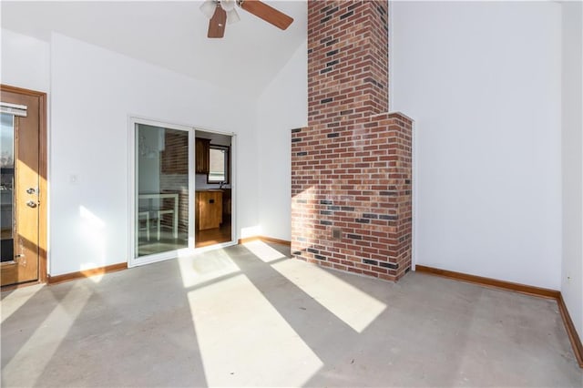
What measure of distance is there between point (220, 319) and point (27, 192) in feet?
8.52

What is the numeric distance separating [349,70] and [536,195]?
2.42 m

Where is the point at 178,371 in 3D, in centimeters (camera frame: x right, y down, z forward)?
(-67, 106, 168)

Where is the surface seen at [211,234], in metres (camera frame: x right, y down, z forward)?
(-1.63, 0.83, 5.76)

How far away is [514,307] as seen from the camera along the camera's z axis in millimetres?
2541

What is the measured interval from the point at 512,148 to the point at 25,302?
16.4 feet

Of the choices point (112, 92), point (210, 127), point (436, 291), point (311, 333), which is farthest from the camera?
point (210, 127)

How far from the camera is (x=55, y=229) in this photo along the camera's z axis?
3064mm

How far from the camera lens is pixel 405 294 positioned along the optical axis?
2811 millimetres

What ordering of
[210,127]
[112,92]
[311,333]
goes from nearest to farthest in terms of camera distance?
[311,333] < [112,92] < [210,127]

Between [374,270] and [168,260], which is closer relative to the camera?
[374,270]

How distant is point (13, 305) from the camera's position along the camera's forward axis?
2.54 meters

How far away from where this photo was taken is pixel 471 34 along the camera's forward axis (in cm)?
316

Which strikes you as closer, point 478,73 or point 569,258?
point 569,258

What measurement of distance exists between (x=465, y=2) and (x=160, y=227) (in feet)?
15.7

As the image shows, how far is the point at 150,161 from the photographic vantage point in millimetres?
3916

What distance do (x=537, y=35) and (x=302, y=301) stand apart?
3488mm

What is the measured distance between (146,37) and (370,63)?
276cm

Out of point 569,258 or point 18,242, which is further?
point 18,242

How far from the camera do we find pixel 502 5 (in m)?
2.97

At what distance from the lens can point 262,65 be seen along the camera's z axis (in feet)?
15.3

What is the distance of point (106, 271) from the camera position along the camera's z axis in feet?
11.3

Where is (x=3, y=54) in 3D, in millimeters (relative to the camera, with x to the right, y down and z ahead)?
(-2918, -1415, 2852)
